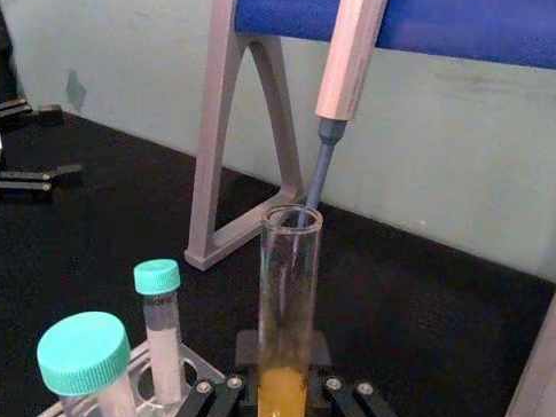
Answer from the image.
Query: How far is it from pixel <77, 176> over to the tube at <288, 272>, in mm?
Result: 269
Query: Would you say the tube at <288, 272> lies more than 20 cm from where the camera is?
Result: no
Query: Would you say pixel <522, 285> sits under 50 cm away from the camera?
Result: yes
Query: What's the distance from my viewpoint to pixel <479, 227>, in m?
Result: 0.428
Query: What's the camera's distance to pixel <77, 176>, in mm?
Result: 339
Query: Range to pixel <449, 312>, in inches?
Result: 14.6
